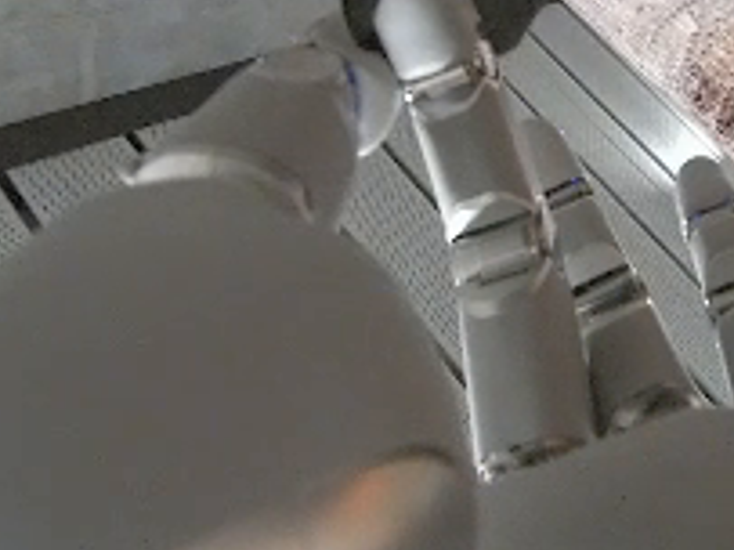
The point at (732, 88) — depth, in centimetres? Roughly 65 centimetres from the viewpoint.
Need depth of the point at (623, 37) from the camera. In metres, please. Roughly 0.72 metres from the viewpoint.
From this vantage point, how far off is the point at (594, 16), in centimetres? It's roughly 73 centimetres from the lens.
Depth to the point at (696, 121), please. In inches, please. It's 27 inches away.
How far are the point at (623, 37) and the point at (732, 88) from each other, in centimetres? Roughly 12 centimetres in a straight line.
